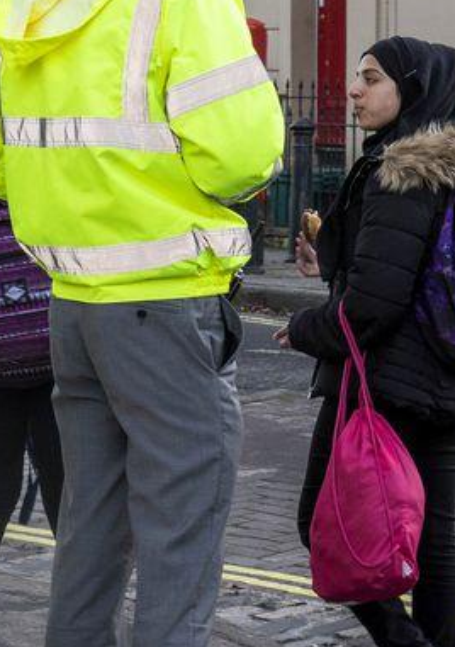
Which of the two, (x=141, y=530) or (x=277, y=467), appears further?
(x=277, y=467)

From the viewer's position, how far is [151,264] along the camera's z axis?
4403 mm

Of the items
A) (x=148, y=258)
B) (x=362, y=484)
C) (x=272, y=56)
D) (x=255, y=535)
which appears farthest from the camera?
(x=272, y=56)

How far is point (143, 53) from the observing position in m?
4.36

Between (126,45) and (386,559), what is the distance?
1.70 metres

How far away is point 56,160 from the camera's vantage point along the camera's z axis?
14.6ft

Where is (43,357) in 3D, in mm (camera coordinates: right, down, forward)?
(-465, 86, 5700)

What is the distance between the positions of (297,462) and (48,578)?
7.94ft

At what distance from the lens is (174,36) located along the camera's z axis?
14.3 feet

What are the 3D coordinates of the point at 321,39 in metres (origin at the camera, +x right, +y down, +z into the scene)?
(0.88, -2.64, 21.08)

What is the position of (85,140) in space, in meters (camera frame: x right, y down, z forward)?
(-0.28, -0.36, 4.41)

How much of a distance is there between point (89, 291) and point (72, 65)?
45 cm

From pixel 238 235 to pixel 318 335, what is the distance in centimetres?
127

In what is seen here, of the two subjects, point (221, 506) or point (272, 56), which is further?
point (272, 56)

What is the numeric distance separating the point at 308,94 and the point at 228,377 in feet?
54.4

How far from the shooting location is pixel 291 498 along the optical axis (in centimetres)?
938

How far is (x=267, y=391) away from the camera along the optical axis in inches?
482

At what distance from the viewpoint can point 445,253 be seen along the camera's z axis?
5626mm

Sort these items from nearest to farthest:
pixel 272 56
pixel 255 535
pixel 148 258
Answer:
pixel 148 258, pixel 255 535, pixel 272 56

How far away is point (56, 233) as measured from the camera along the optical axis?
177 inches

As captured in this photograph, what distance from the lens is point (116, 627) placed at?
15.5 feet

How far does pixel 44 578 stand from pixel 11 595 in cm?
33

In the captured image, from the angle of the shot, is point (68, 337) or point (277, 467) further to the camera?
point (277, 467)
